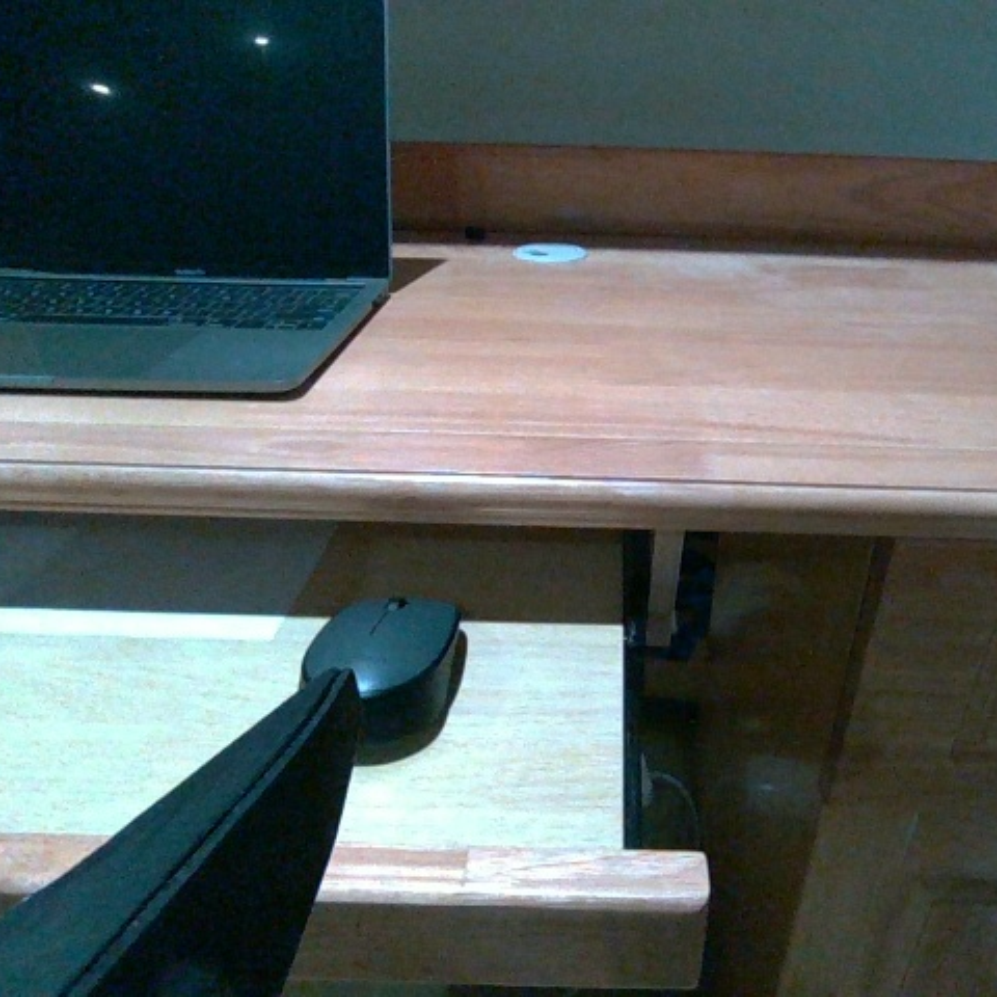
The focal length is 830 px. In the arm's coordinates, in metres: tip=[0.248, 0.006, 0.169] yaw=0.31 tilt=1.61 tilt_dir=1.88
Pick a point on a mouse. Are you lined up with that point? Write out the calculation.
Mouse: at (381, 661)
Going straight down, the gripper lands: below the picture
Error right in the picture ≈ -0.099 m
Error up in the picture ≈ 0.180 m
Picture right, in the arm's axes = (cos(yaw), sin(yaw)) = (cos(0.31), sin(0.31)) = (0.952, 0.305)
Picture up, in the arm's axes = (-sin(yaw), cos(yaw)) = (-0.305, 0.952)
Move = error right × picture right + error up × picture up = -0.099 × (0.952, 0.305) + 0.180 × (-0.305, 0.952) = (-0.149, 0.141) m
Goal = tip + move = (0.248, 0.006) + (-0.149, 0.141) = (0.099, 0.147) m
Length of the move = √((-0.149)² + 0.141²) = 0.205 m
Lined up (within 0.02 m)? 0.205 ≥ 0.02, so no
